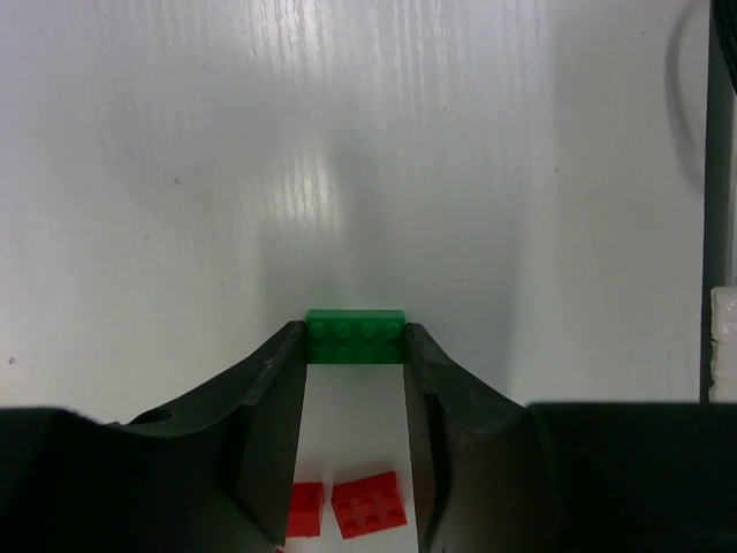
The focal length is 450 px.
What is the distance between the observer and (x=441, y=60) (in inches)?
5.30

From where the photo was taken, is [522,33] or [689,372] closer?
[522,33]

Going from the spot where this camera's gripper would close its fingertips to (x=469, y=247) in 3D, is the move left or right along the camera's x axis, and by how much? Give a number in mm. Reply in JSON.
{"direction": "right", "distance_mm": 38}

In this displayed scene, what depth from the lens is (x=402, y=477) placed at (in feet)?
0.533

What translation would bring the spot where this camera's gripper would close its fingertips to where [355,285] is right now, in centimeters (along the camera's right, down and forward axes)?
(0.1, -1.6, -0.2)

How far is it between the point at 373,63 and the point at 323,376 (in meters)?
0.101

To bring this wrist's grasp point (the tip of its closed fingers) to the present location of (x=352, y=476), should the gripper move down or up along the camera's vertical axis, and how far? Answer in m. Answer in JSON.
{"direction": "down", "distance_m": 0.054}

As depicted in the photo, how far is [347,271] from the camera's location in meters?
0.147

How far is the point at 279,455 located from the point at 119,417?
0.083 metres

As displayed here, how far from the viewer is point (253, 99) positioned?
136 millimetres

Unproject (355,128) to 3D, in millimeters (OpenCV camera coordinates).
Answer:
(-5, -47, 138)

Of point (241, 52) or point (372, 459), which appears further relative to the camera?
point (372, 459)

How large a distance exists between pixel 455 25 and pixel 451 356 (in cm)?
10.4

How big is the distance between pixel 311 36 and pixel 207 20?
3.1 centimetres

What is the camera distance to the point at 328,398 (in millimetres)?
156

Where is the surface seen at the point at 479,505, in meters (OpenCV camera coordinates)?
(0.013, 0.027, 0.054)

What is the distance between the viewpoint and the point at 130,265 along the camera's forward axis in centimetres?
14.5

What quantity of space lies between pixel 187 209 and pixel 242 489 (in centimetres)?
9.4

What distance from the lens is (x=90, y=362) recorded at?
15.1 centimetres

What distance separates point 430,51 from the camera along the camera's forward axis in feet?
0.440

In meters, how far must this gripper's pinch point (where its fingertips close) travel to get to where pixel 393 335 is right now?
0.014

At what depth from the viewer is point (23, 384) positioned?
15.2cm

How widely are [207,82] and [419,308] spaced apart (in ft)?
0.315

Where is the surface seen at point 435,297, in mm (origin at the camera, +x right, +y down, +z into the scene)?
(21, 5, 150)

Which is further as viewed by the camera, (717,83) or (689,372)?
(689,372)
